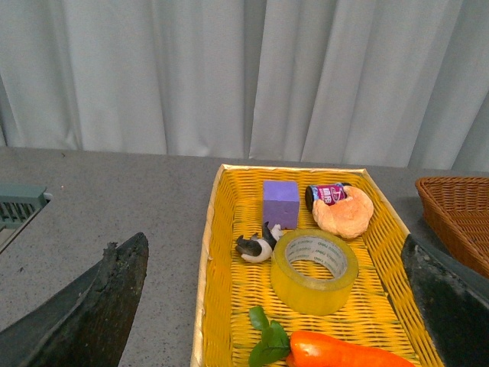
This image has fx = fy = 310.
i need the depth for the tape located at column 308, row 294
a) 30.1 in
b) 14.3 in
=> b
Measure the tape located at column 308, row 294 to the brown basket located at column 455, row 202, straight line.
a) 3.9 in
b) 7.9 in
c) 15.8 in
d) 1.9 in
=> c
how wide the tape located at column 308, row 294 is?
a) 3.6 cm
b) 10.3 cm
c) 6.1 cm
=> b
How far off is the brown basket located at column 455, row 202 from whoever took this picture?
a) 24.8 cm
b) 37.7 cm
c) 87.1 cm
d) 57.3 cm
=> d
